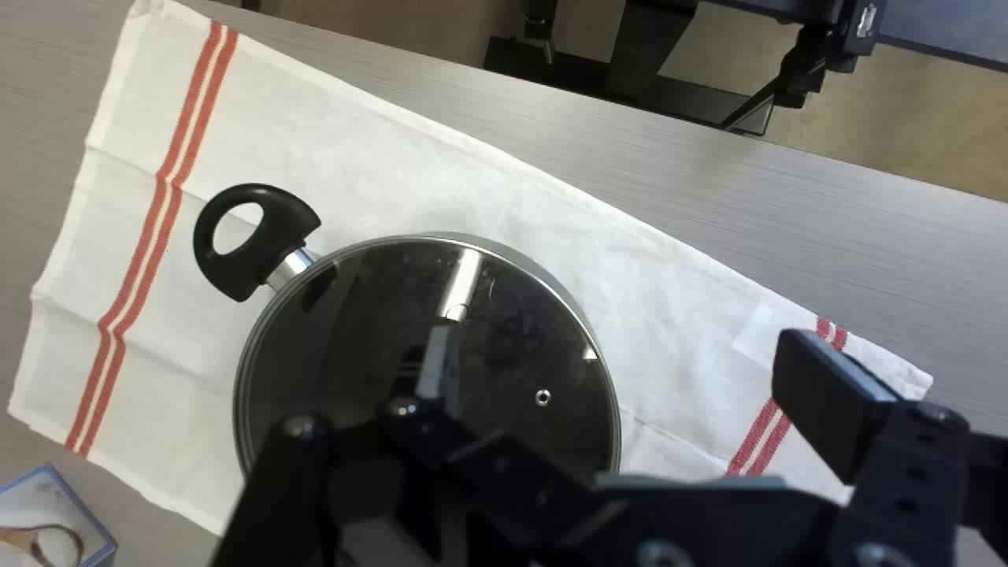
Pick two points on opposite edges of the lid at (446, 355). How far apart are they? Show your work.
Actual span ~ 21.8 cm
Edge pixels: (245, 350), (601, 359)
Span in pixels = sqrt((601 - 245)**2 + (359 - 350)**2) = 356 px
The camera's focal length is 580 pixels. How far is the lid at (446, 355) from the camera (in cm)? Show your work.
Depth = focal length * actual span / span in pixels = 580 * 21.8 / 356 = 35.5 cm
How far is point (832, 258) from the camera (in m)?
0.42
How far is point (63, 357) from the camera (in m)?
0.53
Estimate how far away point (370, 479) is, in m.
0.11
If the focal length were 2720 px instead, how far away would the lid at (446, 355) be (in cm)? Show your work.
Depth = focal length * actual span / span in pixels = 2720 * 21.8 / 356 = 166.6 cm
